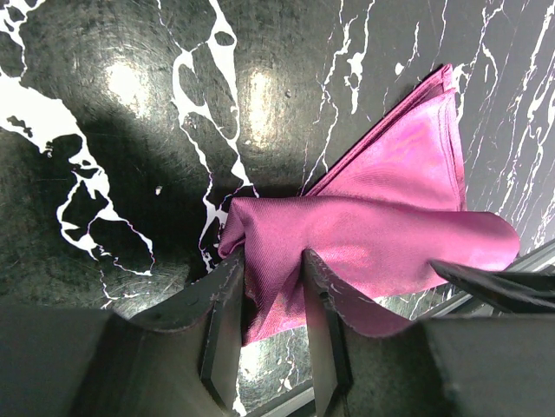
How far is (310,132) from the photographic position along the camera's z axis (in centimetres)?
15.2

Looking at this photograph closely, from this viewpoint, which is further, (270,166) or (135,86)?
(270,166)

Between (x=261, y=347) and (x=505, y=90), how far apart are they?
9.58 inches

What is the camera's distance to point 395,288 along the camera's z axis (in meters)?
0.184

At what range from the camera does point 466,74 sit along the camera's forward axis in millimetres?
207

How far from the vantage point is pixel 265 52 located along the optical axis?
12.6 cm

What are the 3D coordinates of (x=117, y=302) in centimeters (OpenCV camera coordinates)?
(-6.1, 3.5, 12.7)

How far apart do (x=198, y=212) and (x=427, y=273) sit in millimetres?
136

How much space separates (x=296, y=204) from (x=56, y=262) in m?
0.090

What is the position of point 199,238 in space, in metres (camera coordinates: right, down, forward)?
(-0.033, 0.011, 0.138)

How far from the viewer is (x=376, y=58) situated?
15.9 centimetres

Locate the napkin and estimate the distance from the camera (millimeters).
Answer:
(381, 225), 172 millimeters

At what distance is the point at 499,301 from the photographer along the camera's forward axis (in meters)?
0.144

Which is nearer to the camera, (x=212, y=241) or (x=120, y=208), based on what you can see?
(x=120, y=208)

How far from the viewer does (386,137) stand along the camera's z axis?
180mm

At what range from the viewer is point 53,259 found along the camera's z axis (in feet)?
0.357

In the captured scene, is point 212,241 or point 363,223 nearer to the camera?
point 212,241
